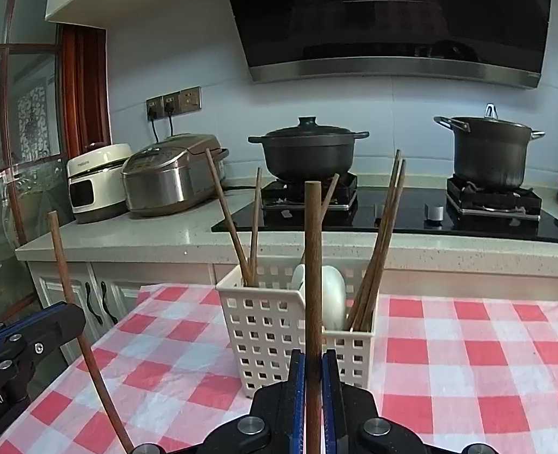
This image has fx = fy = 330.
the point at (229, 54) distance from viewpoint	110 centimeters
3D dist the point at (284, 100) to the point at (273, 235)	65 centimeters
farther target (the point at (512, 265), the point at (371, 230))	the point at (371, 230)
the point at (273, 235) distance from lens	63 centimeters
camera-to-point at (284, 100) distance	110 centimeters
